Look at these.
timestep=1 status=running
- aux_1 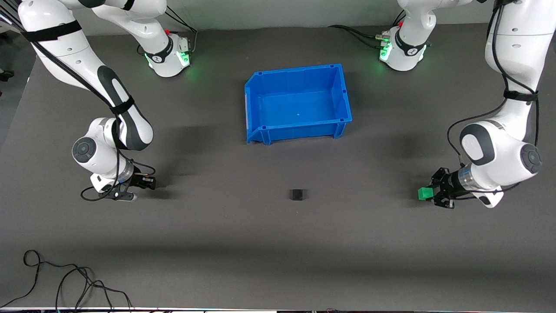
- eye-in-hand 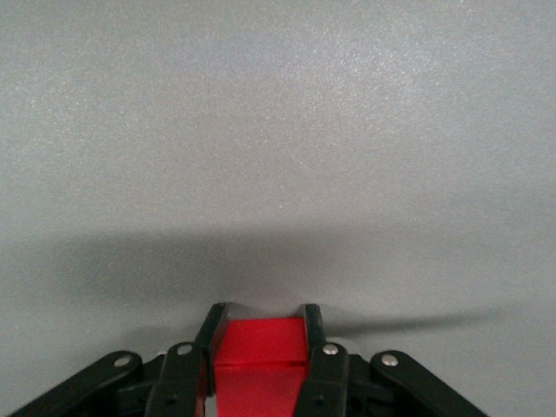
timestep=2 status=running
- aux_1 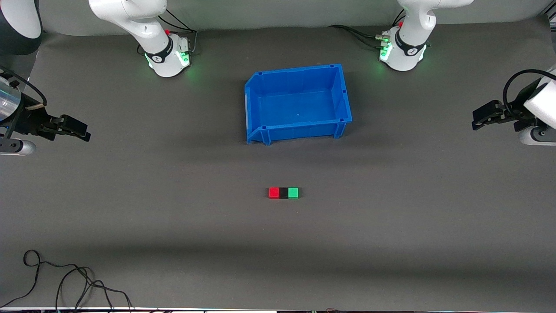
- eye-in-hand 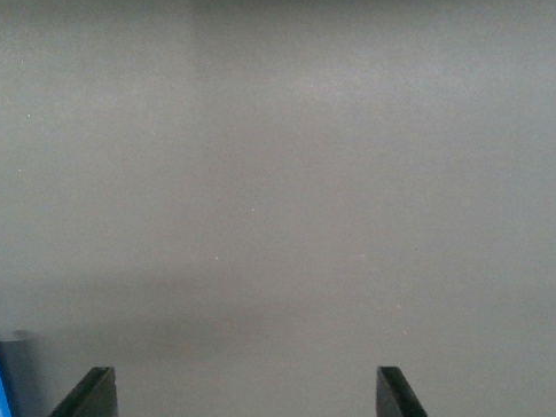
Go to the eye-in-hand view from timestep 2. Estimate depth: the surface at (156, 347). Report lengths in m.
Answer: around 0.589 m
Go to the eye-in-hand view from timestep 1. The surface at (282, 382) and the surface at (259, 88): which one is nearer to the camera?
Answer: the surface at (282, 382)
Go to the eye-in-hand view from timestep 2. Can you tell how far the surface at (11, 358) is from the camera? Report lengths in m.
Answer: around 0.587 m
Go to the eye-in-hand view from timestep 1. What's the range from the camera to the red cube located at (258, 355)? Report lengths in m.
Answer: around 0.120 m
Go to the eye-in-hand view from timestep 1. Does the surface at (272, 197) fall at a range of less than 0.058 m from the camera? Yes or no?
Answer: no
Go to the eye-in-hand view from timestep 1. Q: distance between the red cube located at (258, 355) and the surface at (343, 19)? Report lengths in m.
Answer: around 0.137 m
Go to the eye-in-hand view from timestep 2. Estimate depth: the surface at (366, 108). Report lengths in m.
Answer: around 0.550 m
